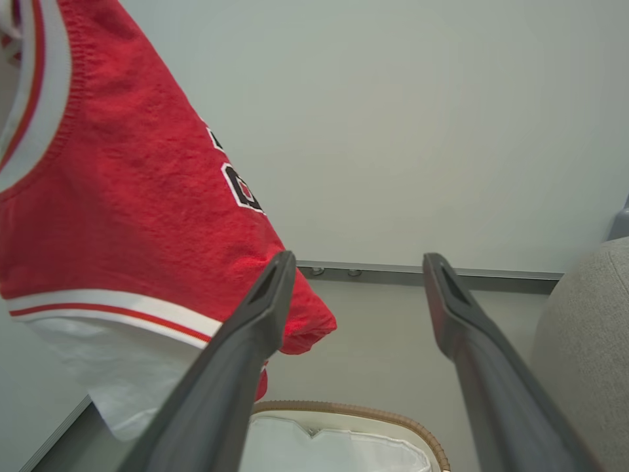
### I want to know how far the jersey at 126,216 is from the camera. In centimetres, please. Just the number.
14.9

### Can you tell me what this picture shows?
A red garment with white trim hangs on the left above a tan-rimmed container with a pale lining, with two dark gripper fingers in front and a rounded grey fabric object on the right.

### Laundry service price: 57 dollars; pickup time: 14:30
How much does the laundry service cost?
The laundry service costs 57 dollars.

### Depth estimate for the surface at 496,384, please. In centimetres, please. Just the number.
6.0

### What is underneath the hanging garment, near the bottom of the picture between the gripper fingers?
A rounded container with a tan rim and a whitish lining sits there.

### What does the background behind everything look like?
It is a plain, pale wall or panel with a grey surface below it.

